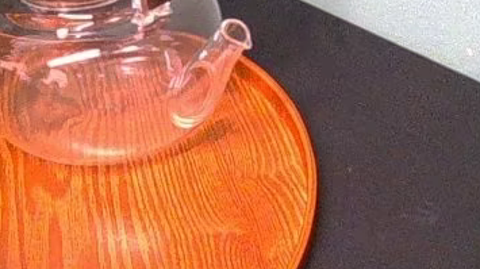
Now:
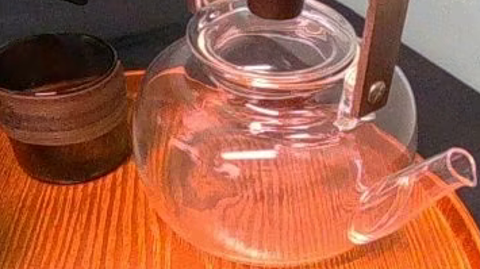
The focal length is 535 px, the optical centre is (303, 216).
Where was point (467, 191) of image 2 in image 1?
[293, 82]
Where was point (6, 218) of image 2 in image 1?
out of view
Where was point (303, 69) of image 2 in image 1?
out of view
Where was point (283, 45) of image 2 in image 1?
out of view
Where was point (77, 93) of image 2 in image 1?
out of view
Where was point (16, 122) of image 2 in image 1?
out of view
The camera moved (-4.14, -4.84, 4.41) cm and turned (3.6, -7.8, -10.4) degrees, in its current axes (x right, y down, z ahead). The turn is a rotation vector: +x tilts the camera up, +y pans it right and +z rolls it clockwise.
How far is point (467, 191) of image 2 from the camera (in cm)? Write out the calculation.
Match in image 1: (293, 82)
Lens distortion: small
With the camera's turn undone = (293, 82) rotated by (-3.6, 7.8, 10.4) degrees = (387, 123)
Disparity in x = 387 − 467 = -80 px
Pixels from centre = 387 − 303 = 84 px
Depth = (focal length × move right − pixels from centre × move ahead) ÷ disparity = (535 × (-4.14) − 84 × 4.41) ÷ (-80) = (-2214.9 − 370.44) ÷ (-80) = -2585.34 ÷ (-80) = 32.3 cm
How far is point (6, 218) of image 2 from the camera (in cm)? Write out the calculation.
Match in image 1: out of view, so can't triangulate
Estimated depth ≈ 27.9 cm
